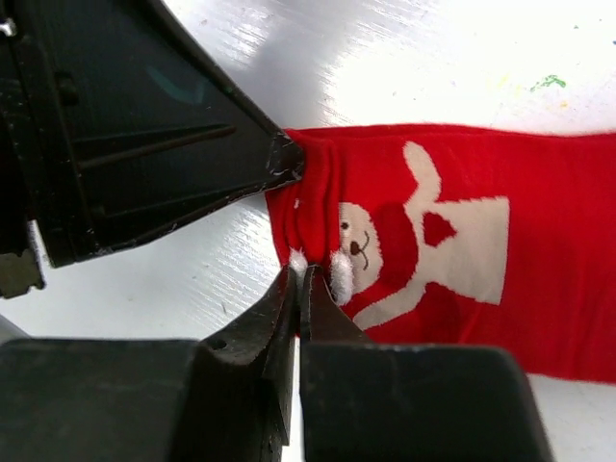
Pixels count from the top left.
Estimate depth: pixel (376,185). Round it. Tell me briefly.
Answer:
In this image, the depth of pixel (376,185) is roughly 0.14 m.
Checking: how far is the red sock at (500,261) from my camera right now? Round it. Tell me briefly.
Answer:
The depth of the red sock at (500,261) is 0.13 m.
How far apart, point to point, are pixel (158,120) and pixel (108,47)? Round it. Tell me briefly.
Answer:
Measured in 3D, the distance from pixel (158,120) to pixel (108,47) is 0.02 m.
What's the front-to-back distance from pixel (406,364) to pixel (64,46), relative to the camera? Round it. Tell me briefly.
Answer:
Along the optical axis, pixel (64,46) is offset behind pixel (406,364) by 0.05 m.
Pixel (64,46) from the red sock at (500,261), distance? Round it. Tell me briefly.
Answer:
The real-world distance between pixel (64,46) and the red sock at (500,261) is approximately 0.14 m.
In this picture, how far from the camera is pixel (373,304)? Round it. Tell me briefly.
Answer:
Pixel (373,304) is at a depth of 0.14 m.
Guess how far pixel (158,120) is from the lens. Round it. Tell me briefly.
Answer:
Pixel (158,120) appears at a camera distance of 0.10 m.
